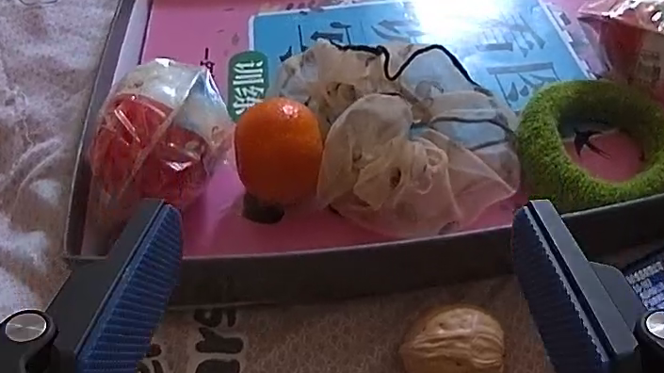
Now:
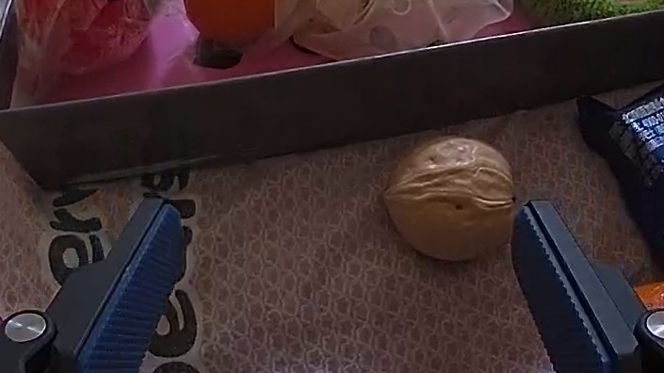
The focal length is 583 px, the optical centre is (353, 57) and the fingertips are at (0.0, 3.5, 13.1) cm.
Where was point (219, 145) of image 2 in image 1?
[264, 293]
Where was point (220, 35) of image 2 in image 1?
[267, 197]
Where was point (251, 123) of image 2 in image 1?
[294, 282]
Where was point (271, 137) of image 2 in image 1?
[307, 287]
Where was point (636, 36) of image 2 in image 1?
[620, 216]
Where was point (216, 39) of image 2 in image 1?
[262, 198]
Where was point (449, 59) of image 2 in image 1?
[460, 241]
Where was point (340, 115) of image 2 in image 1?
[367, 278]
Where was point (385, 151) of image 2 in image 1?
[402, 305]
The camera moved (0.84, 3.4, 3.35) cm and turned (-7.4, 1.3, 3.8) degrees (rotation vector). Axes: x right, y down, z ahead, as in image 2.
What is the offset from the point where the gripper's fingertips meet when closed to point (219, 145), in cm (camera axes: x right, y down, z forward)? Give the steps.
In image 1: (264, 293)
Lens distortion: too large to triangulate
Depth ≈ 16.3 cm
Right of the camera = (x − centre x) × depth / focal length = (219 − 353) × 16.3 / 583 = -3.7 cm
Down from the camera = (y − centre y) × depth / focal length = (145 − 57) × 16.3 / 583 = 2.5 cm
Offset = (right, down, depth) − fingertips = (-3.7, 2.5, 16.3) − (0.0, 3.5, 13.1) = (-3.7, -1.0, 3.2) cm
Is that point where the fingertips would close? no
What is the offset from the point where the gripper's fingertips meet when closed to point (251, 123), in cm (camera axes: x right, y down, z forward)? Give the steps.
In image 1: (294, 282)
Lens distortion: too large to triangulate
Depth ≈ 15.9 cm
Right of the camera = (x − centre x) × depth / focal length = (251 − 353) × 15.9 / 583 = -2.8 cm
Down from the camera = (y − centre y) × depth / focal length = (123 − 57) × 15.9 / 583 = 1.8 cm
Offset = (right, down, depth) − fingertips = (-2.8, 1.8, 15.9) − (0.0, 3.5, 13.1) = (-2.8, -1.7, 2.8) cm
Is that point where the fingertips would close? no
